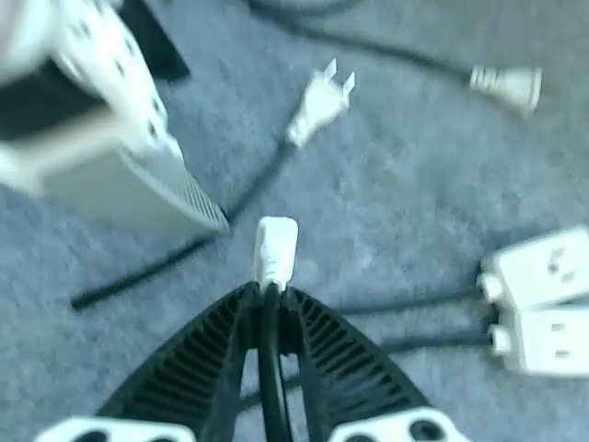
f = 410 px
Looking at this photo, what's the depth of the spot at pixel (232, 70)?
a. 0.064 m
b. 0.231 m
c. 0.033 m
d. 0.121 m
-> b
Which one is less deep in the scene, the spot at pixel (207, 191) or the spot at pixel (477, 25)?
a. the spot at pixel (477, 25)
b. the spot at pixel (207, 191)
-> b
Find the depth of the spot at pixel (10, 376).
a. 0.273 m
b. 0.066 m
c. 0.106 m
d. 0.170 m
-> d
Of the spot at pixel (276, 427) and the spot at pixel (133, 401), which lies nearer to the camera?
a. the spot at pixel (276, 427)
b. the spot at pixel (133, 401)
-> b
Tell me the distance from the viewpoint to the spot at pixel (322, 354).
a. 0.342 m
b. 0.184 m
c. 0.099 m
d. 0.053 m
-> c
